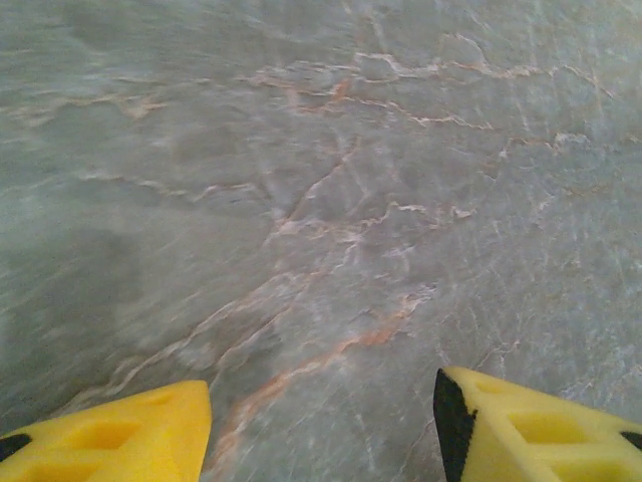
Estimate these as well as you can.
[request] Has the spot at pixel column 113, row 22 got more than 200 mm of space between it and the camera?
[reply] nope
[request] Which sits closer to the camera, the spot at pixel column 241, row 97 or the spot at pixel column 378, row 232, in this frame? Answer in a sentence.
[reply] It's the spot at pixel column 241, row 97.
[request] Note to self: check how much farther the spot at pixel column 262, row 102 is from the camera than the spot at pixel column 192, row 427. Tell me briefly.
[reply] Roughly 43 mm.
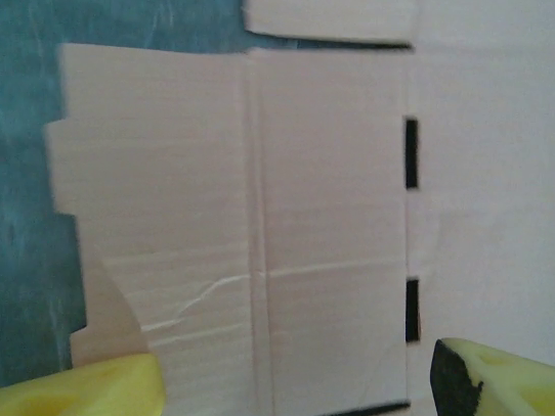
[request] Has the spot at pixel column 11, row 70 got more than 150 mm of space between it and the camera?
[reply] nope
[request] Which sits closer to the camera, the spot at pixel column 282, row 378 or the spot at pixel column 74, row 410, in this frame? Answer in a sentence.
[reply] It's the spot at pixel column 74, row 410.
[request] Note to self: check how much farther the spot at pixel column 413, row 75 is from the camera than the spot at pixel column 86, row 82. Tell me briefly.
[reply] Roughly 30 mm.
